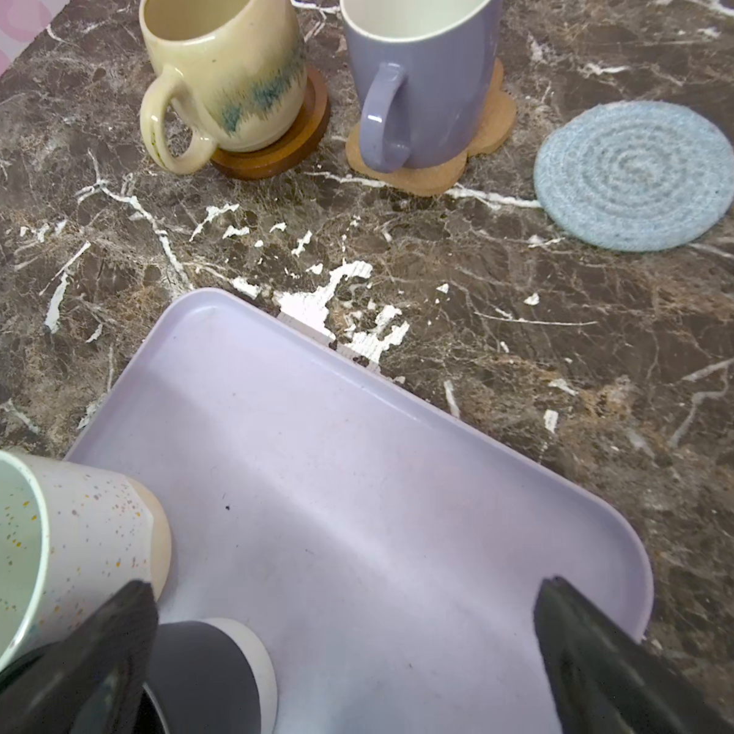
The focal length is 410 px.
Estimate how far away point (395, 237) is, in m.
0.282
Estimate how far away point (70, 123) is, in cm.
39.8
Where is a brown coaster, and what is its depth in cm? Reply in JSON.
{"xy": [257, 164], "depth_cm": 31.2}
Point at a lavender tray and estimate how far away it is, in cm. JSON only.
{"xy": [372, 533], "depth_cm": 22.2}
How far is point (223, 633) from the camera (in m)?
0.192
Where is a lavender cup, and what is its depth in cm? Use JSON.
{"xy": [421, 44], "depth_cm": 20.5}
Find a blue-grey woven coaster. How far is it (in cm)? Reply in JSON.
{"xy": [637, 169], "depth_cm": 25.1}
